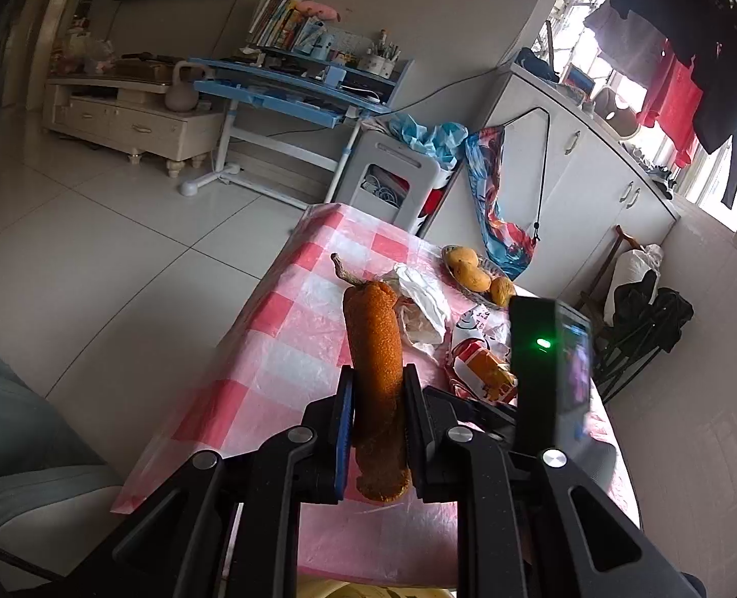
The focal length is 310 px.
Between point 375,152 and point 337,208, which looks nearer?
point 337,208

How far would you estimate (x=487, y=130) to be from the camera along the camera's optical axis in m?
1.007

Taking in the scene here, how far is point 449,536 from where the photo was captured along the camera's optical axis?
0.549ft

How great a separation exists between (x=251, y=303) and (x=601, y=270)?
1.580 meters

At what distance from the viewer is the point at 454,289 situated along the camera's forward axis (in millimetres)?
438

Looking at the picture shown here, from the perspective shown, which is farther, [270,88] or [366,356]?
[270,88]

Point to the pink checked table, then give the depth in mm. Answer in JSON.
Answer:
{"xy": [273, 351], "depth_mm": 236}

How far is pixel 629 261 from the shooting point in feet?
3.457

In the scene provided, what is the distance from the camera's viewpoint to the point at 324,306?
0.302 meters

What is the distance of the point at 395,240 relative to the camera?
0.475 meters

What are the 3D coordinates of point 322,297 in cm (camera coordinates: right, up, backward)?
(-4.6, 0.1, -31.1)

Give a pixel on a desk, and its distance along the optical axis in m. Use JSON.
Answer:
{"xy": [294, 92], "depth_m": 0.856}

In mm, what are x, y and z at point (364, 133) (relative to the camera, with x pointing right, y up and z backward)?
(-18, 643, -1099)

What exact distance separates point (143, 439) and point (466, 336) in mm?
596

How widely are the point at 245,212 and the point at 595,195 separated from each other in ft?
4.960

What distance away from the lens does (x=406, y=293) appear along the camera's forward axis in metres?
0.296

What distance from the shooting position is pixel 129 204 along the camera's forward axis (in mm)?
909

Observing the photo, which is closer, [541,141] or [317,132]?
[541,141]

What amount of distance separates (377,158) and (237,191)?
64.9 cm
